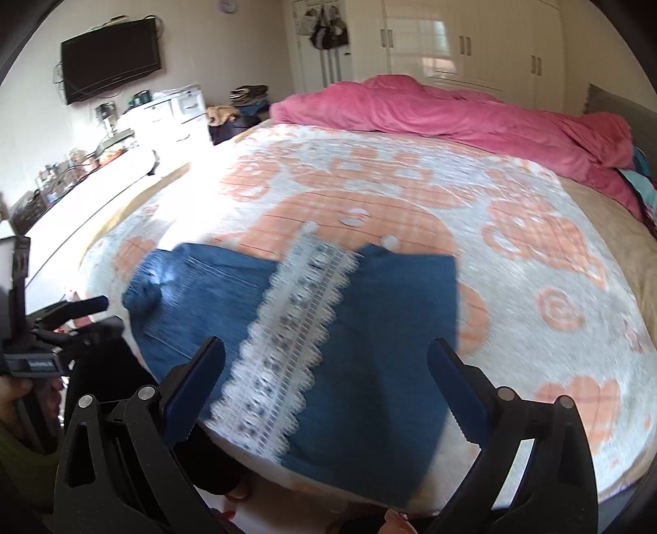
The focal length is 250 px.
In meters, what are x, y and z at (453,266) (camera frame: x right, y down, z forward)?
(0.125, -0.004, 0.227)

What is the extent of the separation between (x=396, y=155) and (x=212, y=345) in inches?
23.38

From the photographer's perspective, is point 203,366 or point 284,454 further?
point 284,454

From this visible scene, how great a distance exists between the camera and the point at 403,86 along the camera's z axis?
1202 mm

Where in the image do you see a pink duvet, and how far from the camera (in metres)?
(431, 111), 0.667 metres

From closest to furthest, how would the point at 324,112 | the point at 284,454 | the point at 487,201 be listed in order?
1. the point at 284,454
2. the point at 487,201
3. the point at 324,112

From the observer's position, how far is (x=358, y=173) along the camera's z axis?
1.574ft

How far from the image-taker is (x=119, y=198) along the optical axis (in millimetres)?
964

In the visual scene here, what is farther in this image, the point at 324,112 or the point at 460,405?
the point at 324,112

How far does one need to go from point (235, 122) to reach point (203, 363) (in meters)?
1.988

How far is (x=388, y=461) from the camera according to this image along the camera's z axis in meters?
0.138

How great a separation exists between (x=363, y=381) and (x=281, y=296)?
0.103 meters

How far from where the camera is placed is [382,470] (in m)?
0.135

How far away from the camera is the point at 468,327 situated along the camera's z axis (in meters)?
0.207

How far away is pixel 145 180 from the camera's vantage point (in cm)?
110.7

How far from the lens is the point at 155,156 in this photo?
1.139 meters

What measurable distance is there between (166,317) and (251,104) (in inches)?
94.05

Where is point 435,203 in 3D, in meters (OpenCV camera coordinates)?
(0.178, -0.110, 0.376)
